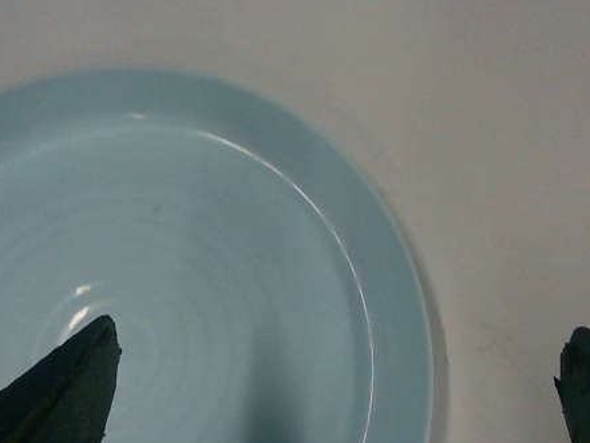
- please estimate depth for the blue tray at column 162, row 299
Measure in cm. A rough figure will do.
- 17 cm
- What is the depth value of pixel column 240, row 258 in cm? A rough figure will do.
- 17 cm
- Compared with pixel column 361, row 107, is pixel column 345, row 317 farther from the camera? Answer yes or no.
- no
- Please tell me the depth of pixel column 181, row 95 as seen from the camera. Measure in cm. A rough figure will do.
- 19 cm
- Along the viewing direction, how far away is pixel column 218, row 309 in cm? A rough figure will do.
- 16 cm
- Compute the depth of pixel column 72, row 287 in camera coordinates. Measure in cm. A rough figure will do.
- 17 cm
